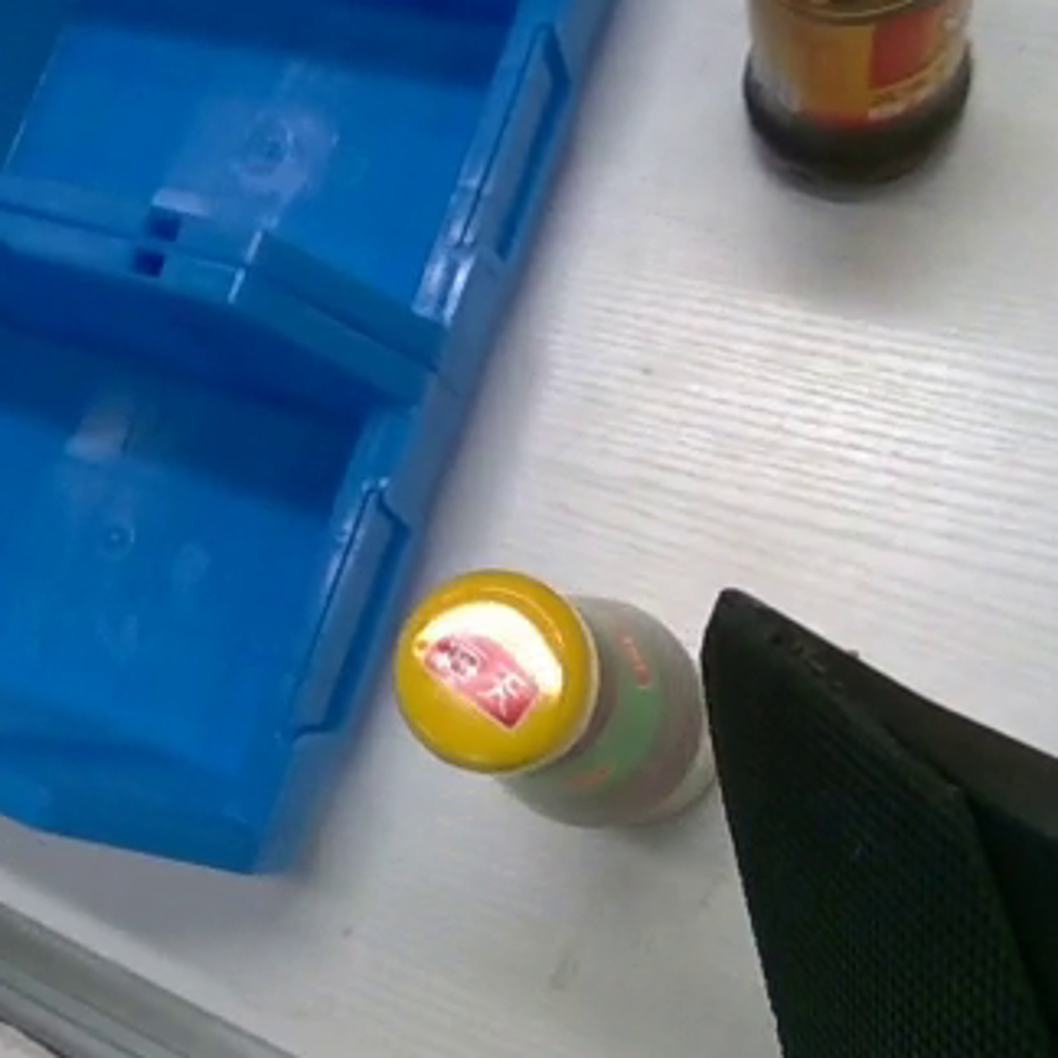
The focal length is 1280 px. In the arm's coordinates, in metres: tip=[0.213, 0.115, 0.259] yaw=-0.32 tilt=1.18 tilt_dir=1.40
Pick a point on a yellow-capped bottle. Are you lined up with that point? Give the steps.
Yellow-capped bottle: pixel (537, 687)
Where the gripper would land if lowered straight down: (467, 671)
Offset right in the image ≈ 0.010 m
Offset up in the image ≈ -0.003 m
Image right, in the arm's axes = (cos(yaw), sin(yaw)) = (cos(-0.32), sin(-0.32)) = (0.949, -0.315)
Image up, in the arm's axes = (-sin(yaw), cos(yaw)) = (0.315, 0.949)
Move = offset right · image right + offset up · image up = 0.010 · (0.949, -0.315) + (-0.003) · (0.315, 0.949) = (0.009, -0.006) m
Target = tip + move = (0.213, 0.115) + (0.009, -0.006) = (0.222, 0.109) m
Length of the move = √(0.009² + (-0.006)²) = 0.011 m
Lined up (within 0.02 m)? 0.011 < 0.02, so yes
